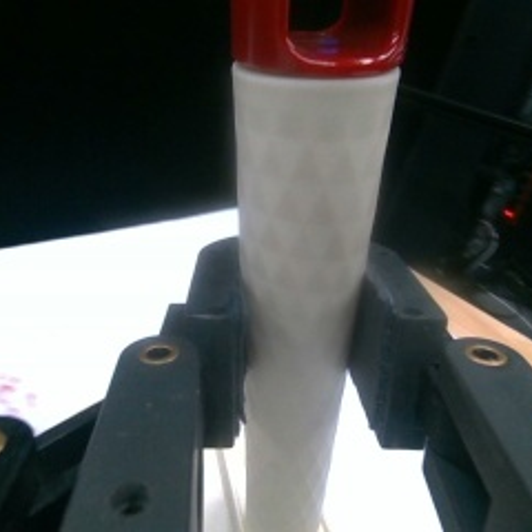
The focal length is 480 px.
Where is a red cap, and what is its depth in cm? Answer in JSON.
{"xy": [357, 49], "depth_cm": 6.7}
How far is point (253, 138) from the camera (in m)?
0.073
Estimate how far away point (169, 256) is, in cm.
43.7
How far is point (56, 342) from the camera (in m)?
0.316
